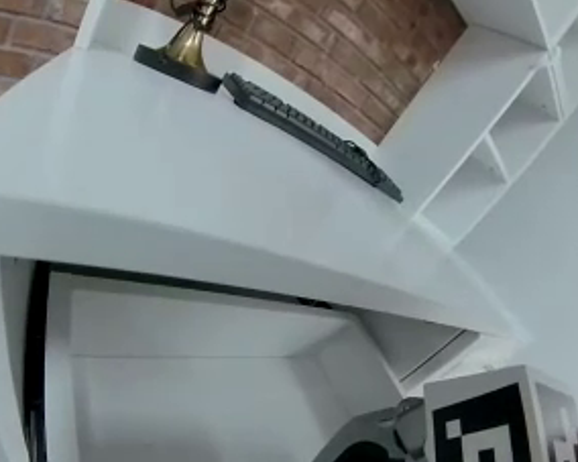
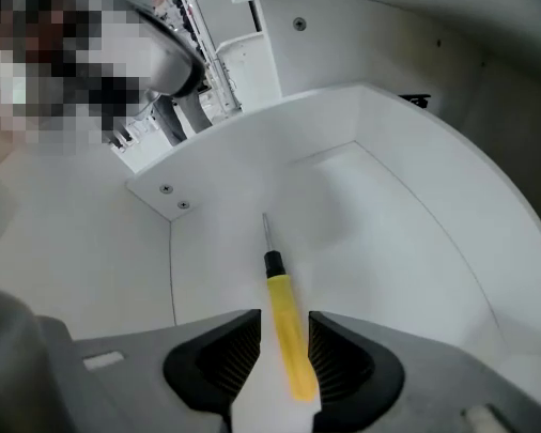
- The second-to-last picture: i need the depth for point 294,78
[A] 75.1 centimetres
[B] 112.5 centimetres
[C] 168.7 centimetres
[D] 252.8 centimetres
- [A] 75.1 centimetres
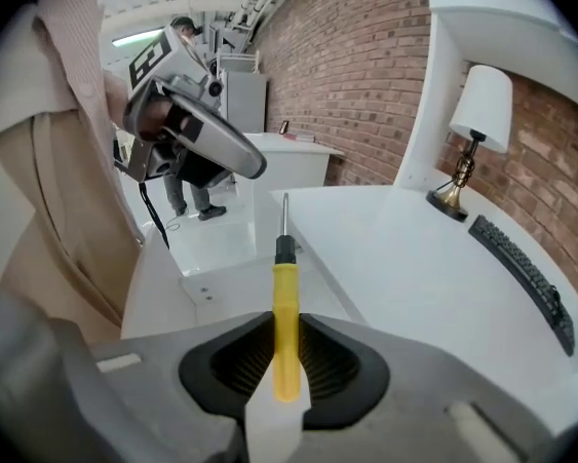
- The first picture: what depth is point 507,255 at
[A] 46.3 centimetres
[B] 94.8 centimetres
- [B] 94.8 centimetres
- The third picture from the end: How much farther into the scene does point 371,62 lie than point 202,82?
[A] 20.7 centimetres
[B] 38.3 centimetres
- [B] 38.3 centimetres
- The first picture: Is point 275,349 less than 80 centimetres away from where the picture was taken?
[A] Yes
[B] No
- [A] Yes
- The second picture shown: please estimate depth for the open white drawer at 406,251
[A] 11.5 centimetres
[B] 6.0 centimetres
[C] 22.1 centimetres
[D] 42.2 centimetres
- [A] 11.5 centimetres
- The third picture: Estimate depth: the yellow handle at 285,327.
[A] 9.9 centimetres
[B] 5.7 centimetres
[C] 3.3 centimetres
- [A] 9.9 centimetres
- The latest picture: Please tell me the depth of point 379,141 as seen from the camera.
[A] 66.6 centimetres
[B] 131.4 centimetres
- [A] 66.6 centimetres
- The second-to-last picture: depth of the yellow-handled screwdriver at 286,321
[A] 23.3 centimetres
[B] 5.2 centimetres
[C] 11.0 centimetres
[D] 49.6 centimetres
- [C] 11.0 centimetres
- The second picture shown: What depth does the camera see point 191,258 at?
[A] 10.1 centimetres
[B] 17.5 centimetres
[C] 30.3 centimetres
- [B] 17.5 centimetres
